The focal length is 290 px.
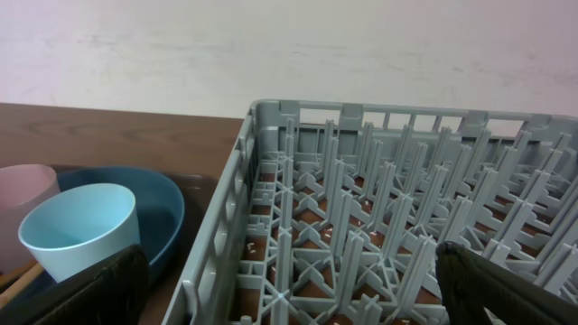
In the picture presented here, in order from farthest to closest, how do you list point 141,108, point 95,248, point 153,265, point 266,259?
point 141,108 > point 266,259 > point 153,265 > point 95,248

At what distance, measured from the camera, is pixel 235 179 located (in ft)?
0.934

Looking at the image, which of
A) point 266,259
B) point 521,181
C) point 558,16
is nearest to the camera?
point 266,259

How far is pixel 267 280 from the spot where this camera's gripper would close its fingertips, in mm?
193

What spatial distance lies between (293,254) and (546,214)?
34.8 centimetres

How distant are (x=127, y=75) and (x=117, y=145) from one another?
0.582 ft

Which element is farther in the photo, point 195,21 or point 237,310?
point 195,21

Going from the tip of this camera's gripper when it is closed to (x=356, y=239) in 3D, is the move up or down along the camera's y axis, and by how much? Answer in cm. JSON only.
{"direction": "down", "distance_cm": 2.5}

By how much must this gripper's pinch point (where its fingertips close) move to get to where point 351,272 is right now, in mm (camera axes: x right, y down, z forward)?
(54, 56, 145)

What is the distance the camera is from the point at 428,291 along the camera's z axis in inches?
10.80

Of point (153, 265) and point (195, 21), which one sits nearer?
point (153, 265)

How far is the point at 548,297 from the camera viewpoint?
0.198 ft

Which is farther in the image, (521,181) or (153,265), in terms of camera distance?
(521,181)

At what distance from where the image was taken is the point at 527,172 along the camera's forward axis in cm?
44.1

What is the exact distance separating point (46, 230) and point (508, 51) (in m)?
0.693

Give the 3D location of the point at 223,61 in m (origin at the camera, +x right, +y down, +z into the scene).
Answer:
(-0.121, -0.192, 0.563)

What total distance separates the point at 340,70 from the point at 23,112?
66.1 cm

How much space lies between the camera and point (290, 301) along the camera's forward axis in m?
0.249

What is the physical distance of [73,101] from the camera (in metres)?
0.631

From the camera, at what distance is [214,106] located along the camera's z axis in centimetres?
61.0

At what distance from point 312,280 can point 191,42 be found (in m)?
0.481

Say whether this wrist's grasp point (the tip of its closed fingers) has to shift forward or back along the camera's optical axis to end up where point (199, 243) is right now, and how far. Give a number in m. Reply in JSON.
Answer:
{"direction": "forward", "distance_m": 0.097}

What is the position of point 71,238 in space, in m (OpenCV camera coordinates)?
(-0.184, 0.067, 0.249)

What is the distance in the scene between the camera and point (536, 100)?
0.547 meters

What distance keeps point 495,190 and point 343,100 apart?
0.298 meters

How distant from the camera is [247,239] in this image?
1.052ft

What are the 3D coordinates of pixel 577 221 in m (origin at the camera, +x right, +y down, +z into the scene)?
(0.278, 0.058, 0.278)
